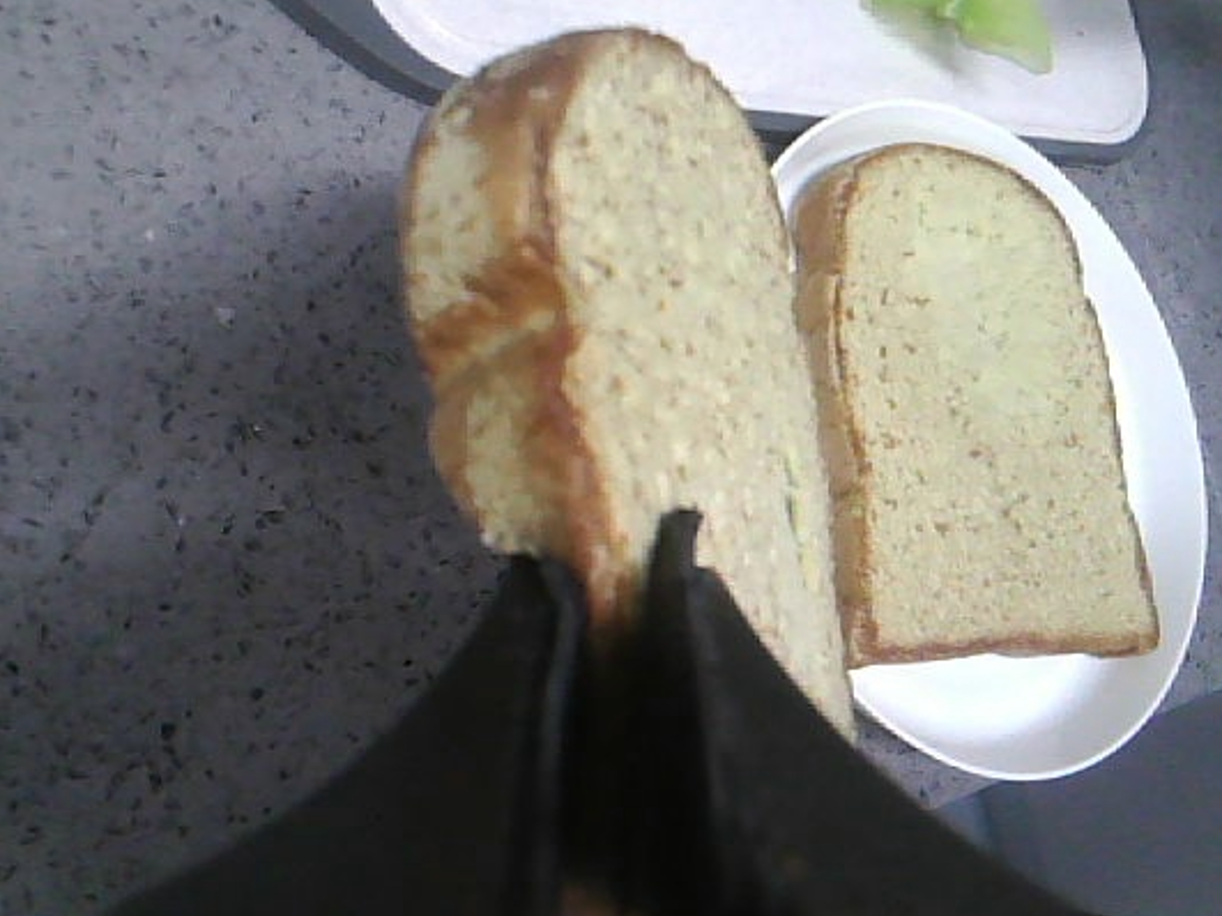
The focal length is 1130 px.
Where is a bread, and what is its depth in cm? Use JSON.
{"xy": [983, 525], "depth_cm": 29.1}
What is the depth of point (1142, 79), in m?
0.422
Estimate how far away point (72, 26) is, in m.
0.222
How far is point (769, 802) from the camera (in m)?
0.074
